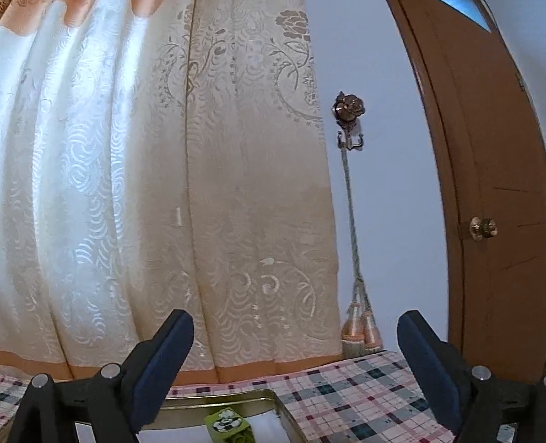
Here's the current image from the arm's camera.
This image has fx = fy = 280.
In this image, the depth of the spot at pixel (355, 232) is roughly 49.7cm.
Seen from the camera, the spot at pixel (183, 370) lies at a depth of 36.1cm.
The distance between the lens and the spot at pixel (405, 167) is 55.6cm.
